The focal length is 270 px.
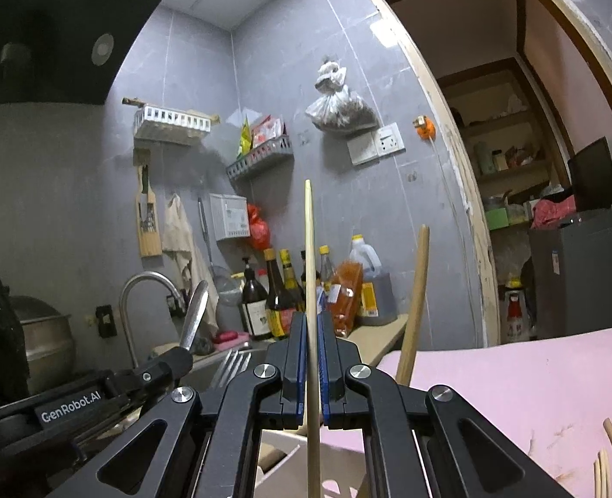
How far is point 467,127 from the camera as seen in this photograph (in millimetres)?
1551

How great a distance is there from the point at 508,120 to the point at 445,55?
0.694 m

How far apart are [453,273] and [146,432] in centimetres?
73.5

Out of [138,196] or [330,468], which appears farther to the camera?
[138,196]

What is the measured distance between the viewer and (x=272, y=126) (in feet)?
2.890

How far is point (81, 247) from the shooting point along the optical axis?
516 millimetres

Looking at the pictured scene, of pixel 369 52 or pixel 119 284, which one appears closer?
pixel 119 284

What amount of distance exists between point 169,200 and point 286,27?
36.17 inches

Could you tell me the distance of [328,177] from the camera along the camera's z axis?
0.839 meters

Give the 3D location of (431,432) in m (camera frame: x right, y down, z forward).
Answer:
(0.036, 0.053, 0.057)

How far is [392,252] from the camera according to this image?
73.6cm

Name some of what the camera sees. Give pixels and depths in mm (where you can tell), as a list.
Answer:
- wooden-framed doorway (453,169): 615 mm
- black extractor hood (59,35)
- white holder (292,463): 109 mm
- chopstick (308,265)
- pink table (526,377)

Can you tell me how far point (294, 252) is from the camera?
3.111 feet

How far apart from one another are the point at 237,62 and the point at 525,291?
2.098 metres

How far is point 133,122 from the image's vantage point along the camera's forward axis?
2.208ft

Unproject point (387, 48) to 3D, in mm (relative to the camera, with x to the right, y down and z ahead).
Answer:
(265, -660, 661)

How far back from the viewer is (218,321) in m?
0.801

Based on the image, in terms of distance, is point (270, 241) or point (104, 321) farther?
point (270, 241)
